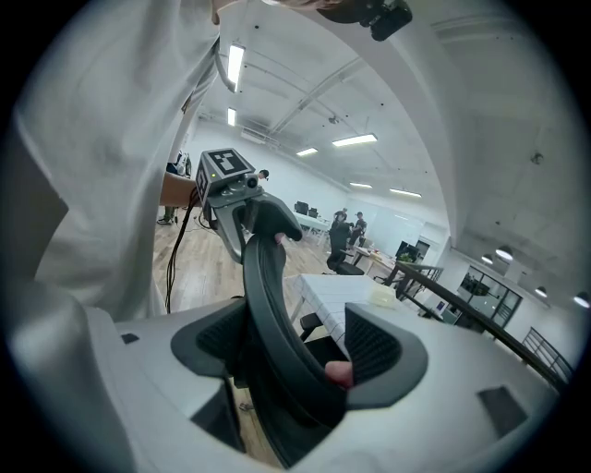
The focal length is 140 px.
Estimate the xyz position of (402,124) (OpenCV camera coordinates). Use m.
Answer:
(2.160, -2.307, 2.026)

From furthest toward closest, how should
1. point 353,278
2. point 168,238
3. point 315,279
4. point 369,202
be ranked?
1. point 369,202
2. point 168,238
3. point 353,278
4. point 315,279

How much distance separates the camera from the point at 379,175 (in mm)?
5052

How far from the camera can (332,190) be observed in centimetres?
606.9

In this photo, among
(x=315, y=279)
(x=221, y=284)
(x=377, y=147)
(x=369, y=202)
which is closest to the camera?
(x=315, y=279)

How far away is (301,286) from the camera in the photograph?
2.765 feet

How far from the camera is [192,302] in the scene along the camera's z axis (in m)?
1.03

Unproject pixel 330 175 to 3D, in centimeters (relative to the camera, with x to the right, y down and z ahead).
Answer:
(151.5, -283.3, 615.0)

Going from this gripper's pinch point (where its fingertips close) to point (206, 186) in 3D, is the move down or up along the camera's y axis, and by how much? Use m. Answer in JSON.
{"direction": "up", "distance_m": 0.135}

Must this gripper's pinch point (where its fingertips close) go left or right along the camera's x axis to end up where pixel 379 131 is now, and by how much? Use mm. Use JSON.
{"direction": "right", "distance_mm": 1994}

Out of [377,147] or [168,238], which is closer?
[168,238]

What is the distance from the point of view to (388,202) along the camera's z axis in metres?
4.88

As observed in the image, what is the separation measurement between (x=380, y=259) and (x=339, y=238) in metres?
0.83

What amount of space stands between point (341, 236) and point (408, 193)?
11.093ft

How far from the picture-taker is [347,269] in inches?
79.79

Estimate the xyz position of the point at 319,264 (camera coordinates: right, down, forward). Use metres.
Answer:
(0.493, 0.642, 3.034)

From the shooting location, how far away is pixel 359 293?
2.852ft

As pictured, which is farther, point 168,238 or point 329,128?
point 329,128

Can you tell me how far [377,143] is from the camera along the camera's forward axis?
3.19 m

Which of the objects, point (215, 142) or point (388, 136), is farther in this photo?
point (215, 142)

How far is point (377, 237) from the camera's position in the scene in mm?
5054

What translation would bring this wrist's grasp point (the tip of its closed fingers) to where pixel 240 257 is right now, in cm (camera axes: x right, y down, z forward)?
(-6.1, -2.7, 5.3)

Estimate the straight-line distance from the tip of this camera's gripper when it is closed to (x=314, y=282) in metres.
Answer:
0.77

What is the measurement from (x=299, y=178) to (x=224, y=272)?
189.11 inches

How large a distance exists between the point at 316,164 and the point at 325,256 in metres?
4.66

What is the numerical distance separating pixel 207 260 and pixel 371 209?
5722mm

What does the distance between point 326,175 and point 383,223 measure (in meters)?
3.30
